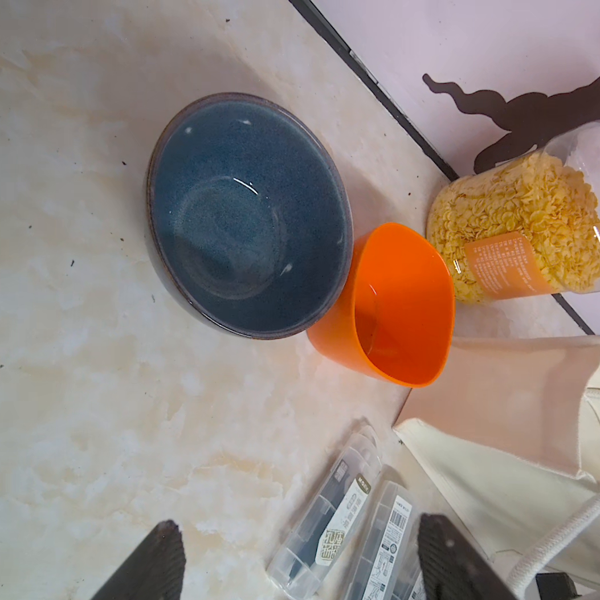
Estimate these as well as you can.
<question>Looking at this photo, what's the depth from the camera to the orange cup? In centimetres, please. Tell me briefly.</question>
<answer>Estimated at 36.1 centimeters.</answer>
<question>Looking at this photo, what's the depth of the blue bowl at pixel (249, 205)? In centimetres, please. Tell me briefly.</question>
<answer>Estimated at 28.8 centimeters.</answer>
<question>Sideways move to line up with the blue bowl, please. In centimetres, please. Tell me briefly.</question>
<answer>Should be 3.6 centimeters left.</answer>
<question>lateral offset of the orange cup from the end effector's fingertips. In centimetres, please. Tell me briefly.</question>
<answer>Just about 8.4 centimeters right.</answer>
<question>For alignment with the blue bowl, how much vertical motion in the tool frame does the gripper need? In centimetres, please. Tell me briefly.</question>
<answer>Should be 3.6 centimeters up.</answer>
